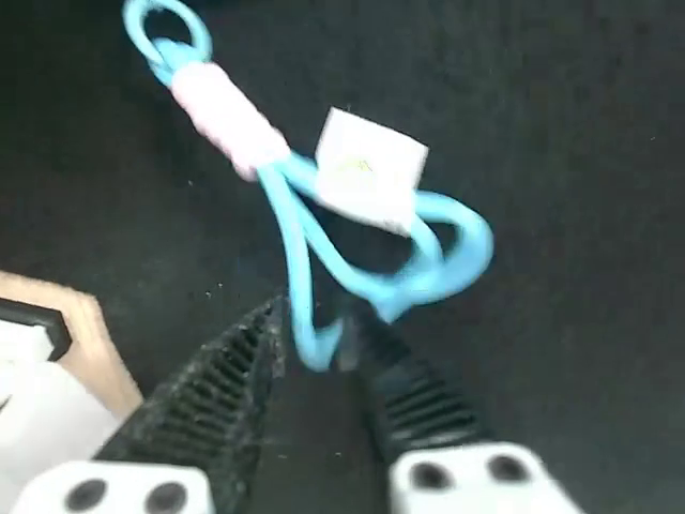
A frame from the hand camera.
> how far away is the surface at (488, 253) from the surface at (674, 36)
(1) 11.5 centimetres
(2) 5.4 centimetres
1
> What distance is there between the surface at (54, 479) and the surface at (430, 418)?
(1) 6.3 centimetres
(2) 13.1 centimetres
1
> Along the viewing direction, how far away is the surface at (674, 36)?
(1) 5.7 centimetres
(2) 19.6 centimetres
(3) 3.1 centimetres
(4) 10.6 centimetres
2
> Need depth of the surface at (488, 253) from the camera.
(1) 11.4 centimetres
(2) 20.3 centimetres
2
> What distance separates the surface at (170, 318) from the camera?
(1) 17.7 centimetres
(2) 12.4 centimetres
1
> Say the depth of the surface at (54, 479).
(1) 12.2 centimetres
(2) 20.2 centimetres
(3) 7.4 centimetres
3
